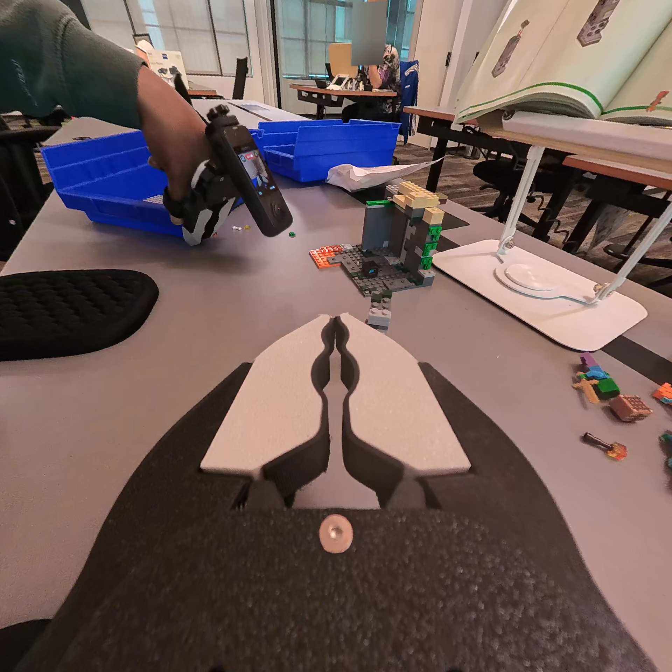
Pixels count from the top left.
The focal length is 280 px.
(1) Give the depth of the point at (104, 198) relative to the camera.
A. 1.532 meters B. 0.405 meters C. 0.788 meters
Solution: B.
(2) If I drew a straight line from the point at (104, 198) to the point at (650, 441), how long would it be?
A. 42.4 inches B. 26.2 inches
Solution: B.
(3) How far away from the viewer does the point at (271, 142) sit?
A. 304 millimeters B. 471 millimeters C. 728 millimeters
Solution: C.
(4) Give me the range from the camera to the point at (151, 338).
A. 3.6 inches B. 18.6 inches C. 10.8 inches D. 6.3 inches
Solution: C.
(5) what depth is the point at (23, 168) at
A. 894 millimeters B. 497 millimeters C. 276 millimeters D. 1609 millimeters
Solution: A.
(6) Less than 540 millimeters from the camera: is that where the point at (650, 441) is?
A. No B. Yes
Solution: B.
